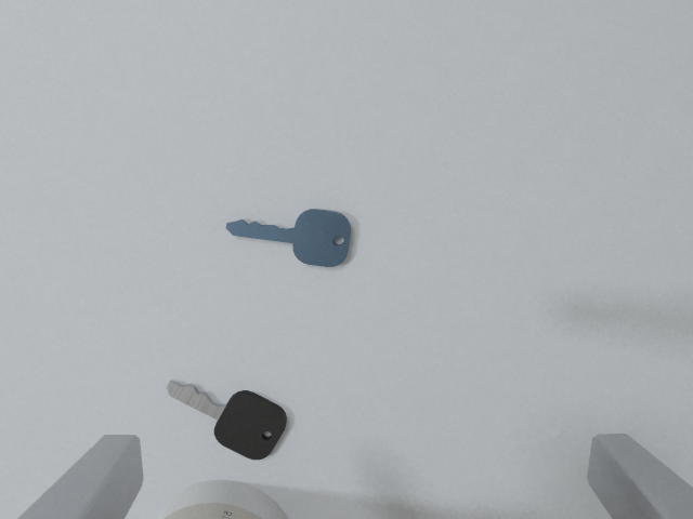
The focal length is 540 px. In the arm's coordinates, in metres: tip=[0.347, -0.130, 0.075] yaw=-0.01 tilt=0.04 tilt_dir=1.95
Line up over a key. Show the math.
Key: at (305, 236)
Spot straight below the gripper: (355, 291)
Offset right in the image ≈ -0.018 m
Offset up in the image ≈ 0.022 m
Image right, in the arm's axes = (cos(yaw), sin(yaw)) = (cos(-0.01), sin(-0.01)) = (1.000, -0.010)
Image up, in the arm's axes = (-sin(yaw), cos(yaw)) = (0.010, 1.000)
Move = offset right · image right + offset up · image up = -0.018 · (1.000, -0.010) + 0.022 · (0.010, 1.000) = (-0.018, 0.022) m
New position = tip + move = (0.347, -0.130) + (-0.018, 0.022) = (0.329, -0.108) m
Length of the move = √((-0.018)² + 0.022²) = 0.028 m
Already lined up (within 0.02 m)? 0.028 ≥ 0.02, so no
